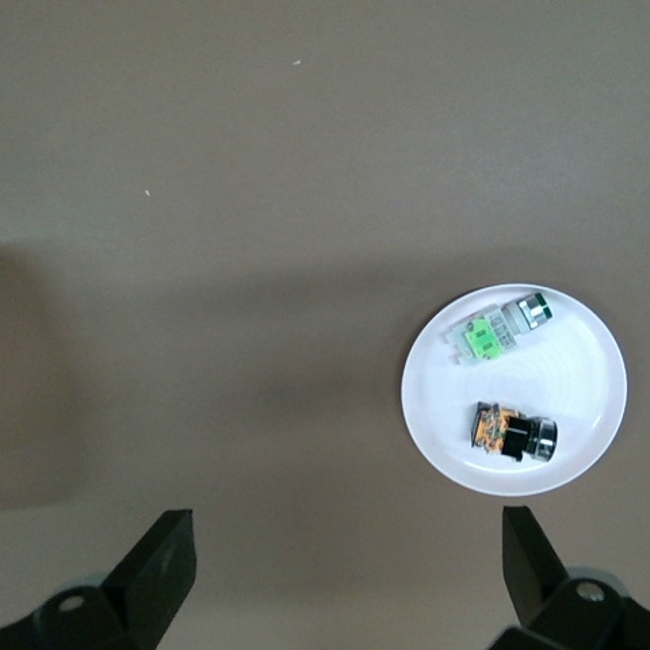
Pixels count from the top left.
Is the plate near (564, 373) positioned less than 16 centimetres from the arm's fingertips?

nope

